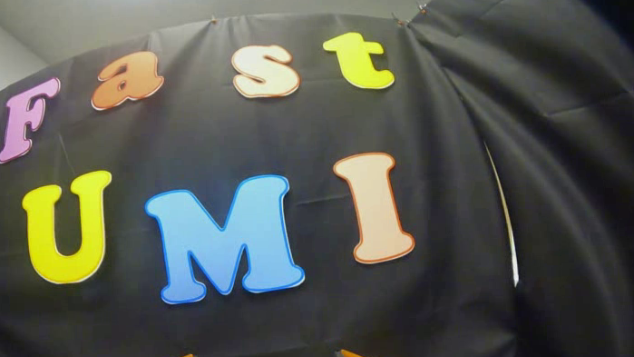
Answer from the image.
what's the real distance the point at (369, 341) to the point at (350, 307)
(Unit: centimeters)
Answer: about 12.2 centimeters
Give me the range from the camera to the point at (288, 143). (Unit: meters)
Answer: about 0.745 meters
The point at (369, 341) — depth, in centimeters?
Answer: about 62.0 centimeters
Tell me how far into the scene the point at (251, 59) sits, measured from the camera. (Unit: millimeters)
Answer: about 836 millimeters
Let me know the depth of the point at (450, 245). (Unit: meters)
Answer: about 0.735 meters
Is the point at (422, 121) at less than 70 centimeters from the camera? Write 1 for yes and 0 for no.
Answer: 0
